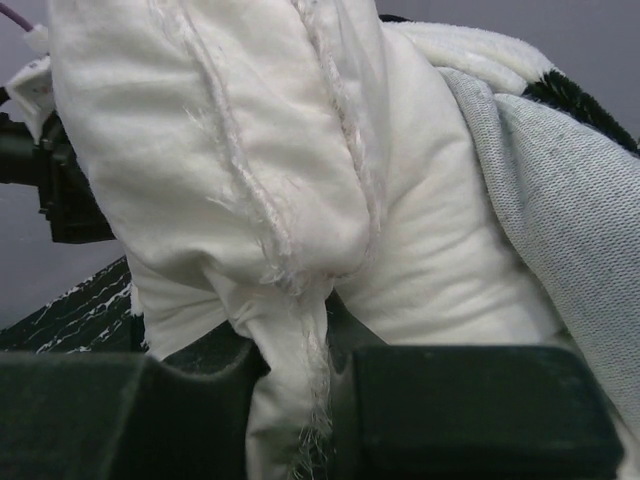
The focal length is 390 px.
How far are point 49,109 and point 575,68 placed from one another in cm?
54.6

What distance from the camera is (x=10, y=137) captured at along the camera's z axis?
1.150ft

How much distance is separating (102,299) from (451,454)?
82.4 centimetres

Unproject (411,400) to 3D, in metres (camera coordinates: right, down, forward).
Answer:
(0.009, 0.015, 0.038)

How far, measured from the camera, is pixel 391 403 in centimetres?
3.8

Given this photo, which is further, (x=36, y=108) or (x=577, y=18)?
(x=577, y=18)

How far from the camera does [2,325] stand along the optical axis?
74.2cm

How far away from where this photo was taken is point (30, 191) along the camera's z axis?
672mm

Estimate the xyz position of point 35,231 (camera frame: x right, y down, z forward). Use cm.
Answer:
(-51.9, -2.2, 70.8)

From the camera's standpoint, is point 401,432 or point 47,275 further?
point 47,275

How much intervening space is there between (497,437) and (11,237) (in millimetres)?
860

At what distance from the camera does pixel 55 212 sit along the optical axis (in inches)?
14.26

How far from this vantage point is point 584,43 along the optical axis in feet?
1.405

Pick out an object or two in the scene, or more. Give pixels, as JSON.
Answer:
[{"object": "pillow", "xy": [200, 151]}]

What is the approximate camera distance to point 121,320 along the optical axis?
0.695 metres

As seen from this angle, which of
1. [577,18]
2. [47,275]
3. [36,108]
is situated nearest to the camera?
[36,108]

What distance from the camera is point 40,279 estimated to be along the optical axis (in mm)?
754

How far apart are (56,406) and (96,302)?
0.807 meters
